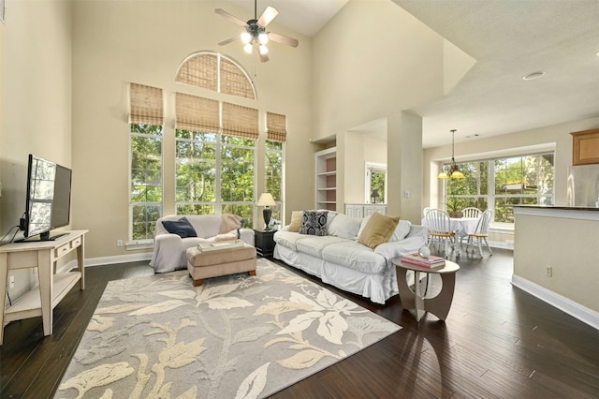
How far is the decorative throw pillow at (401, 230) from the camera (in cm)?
333.4
